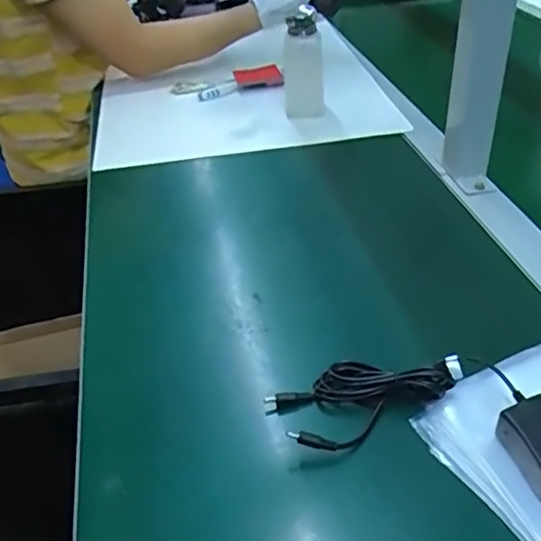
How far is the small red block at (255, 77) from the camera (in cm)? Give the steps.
Endpoints: (235, 81), (282, 73)
Real size ~ 7.4 cm
Size in the image = sqrt((282 - 235)**2 + (81 - 73)**2) = 48 px
Focal length ~ 600 px
Depth = focal length * real size / size in the image = 600 * 7.4 / 48 = 92.5 cm
